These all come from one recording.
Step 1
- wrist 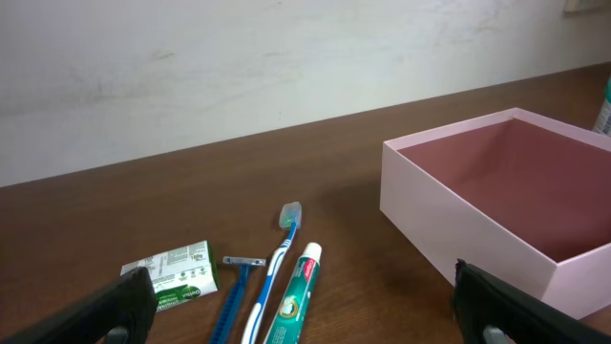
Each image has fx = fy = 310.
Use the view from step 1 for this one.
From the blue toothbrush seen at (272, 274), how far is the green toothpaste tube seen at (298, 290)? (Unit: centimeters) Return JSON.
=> {"estimate_cm": 3.9}
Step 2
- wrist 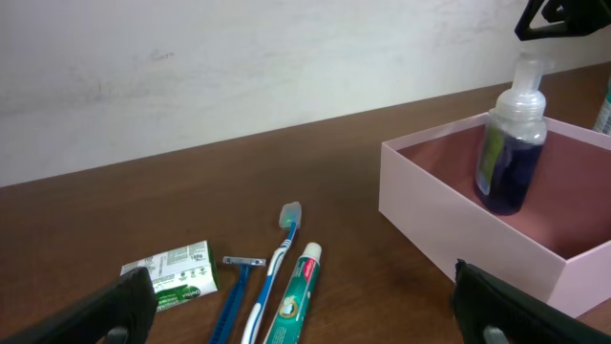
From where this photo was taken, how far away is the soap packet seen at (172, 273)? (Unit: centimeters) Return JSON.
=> {"estimate_cm": 28.9}
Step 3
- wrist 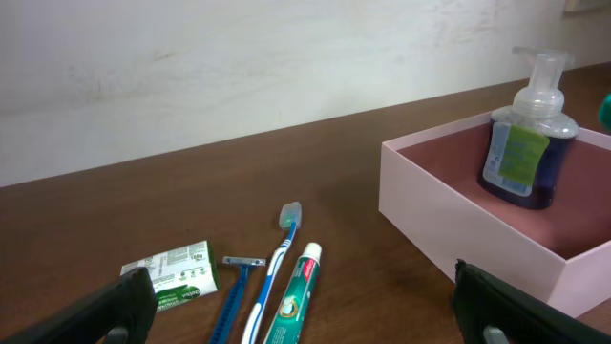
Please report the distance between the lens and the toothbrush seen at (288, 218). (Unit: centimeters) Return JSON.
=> {"estimate_cm": 36.9}
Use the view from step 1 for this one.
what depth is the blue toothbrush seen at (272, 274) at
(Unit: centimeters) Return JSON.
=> {"estimate_cm": 29.9}
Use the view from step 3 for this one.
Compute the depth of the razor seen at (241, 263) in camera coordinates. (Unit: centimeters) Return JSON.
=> {"estimate_cm": 31.3}
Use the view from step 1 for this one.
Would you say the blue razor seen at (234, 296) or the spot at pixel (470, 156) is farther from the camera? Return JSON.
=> {"estimate": "spot at pixel (470, 156)"}
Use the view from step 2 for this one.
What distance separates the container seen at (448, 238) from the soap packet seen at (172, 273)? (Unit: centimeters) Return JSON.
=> {"estimate_cm": 25.5}
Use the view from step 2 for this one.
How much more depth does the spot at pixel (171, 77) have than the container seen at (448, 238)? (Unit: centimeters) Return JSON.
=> {"estimate_cm": 25.8}
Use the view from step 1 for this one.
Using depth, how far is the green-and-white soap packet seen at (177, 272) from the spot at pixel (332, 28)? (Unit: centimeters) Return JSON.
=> {"estimate_cm": 48.8}
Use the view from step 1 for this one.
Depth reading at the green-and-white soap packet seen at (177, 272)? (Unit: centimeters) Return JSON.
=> {"estimate_cm": 28.9}
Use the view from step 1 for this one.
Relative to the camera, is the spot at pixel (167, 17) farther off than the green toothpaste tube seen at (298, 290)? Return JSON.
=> {"estimate": true}
